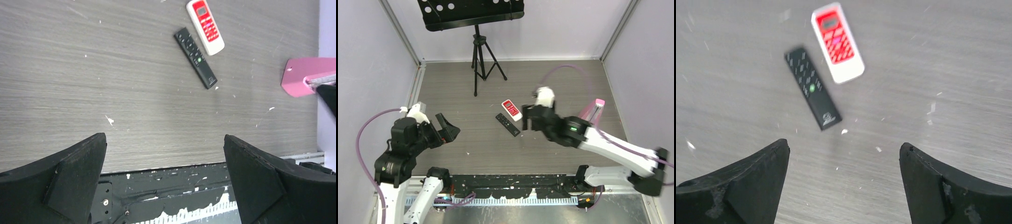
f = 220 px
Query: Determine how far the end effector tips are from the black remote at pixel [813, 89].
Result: 23.8 cm
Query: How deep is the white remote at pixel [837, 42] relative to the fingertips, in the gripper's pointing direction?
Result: 25.6 cm
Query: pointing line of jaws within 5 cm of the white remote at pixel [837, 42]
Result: no
